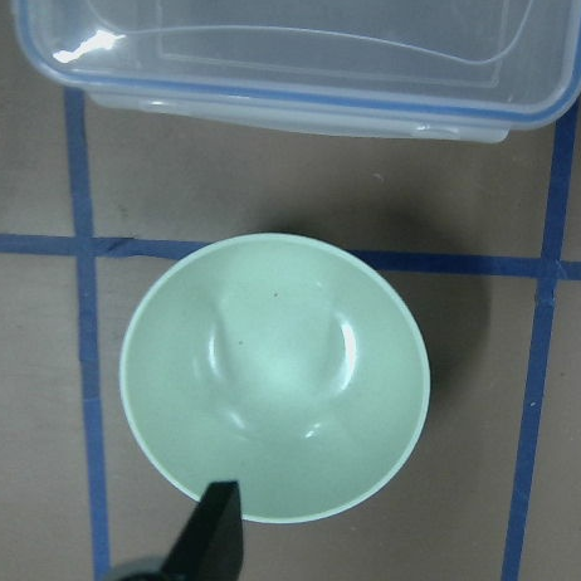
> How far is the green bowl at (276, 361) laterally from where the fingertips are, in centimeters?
That's 6.2 cm to the left.
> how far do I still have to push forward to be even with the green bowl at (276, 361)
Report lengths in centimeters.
14.4 cm forward.
